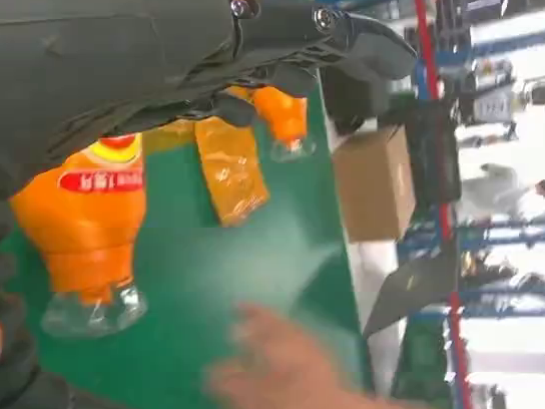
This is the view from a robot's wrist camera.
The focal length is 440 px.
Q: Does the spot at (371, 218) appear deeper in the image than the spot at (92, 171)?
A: yes
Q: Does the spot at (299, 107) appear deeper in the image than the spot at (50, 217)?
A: yes
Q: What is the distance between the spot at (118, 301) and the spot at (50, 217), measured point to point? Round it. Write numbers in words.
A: three inches
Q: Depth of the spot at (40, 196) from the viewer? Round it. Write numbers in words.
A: ten inches
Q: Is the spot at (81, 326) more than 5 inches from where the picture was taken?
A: yes
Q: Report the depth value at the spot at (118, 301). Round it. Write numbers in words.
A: eleven inches
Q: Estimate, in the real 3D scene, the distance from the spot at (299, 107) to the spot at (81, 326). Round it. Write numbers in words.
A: sixteen inches
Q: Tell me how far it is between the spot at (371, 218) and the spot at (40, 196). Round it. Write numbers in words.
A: thirty inches
